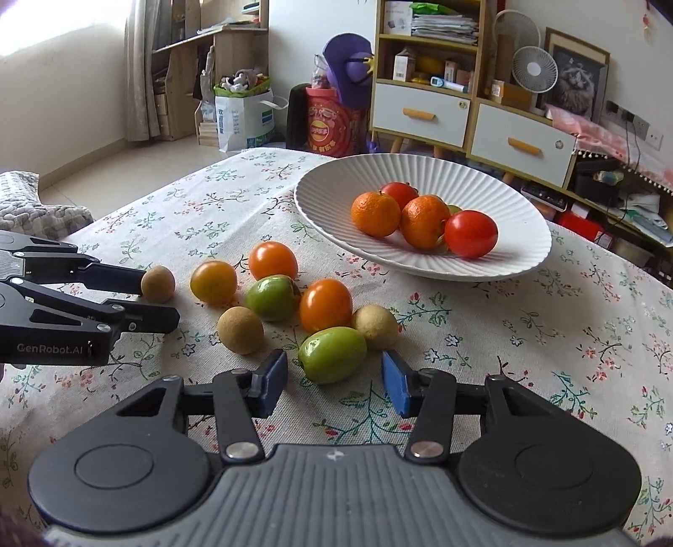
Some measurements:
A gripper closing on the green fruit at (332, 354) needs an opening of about 3.3 centimeters.
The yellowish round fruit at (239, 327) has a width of 2.7 centimeters.
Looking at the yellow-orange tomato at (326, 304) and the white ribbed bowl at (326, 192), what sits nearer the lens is the yellow-orange tomato.
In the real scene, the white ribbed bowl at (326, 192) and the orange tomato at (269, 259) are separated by 8.9 centimeters, point to point.
